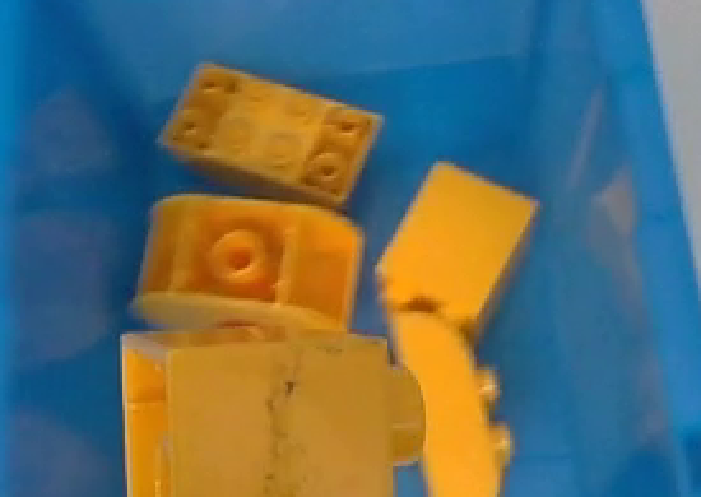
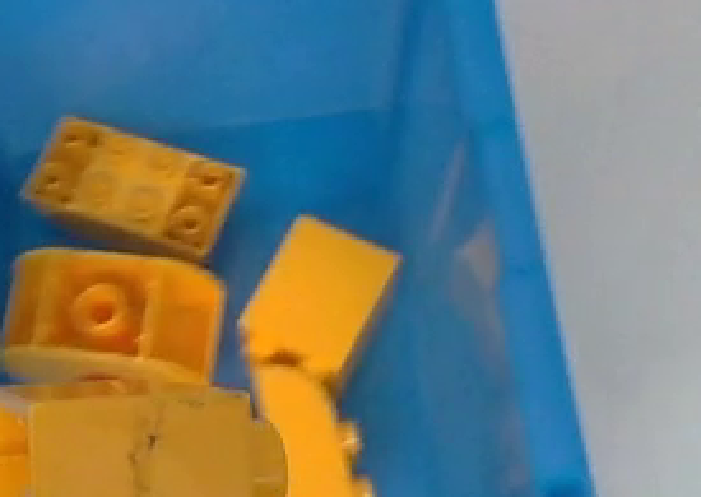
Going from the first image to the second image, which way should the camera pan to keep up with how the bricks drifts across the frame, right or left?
left

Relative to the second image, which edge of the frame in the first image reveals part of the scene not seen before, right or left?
left

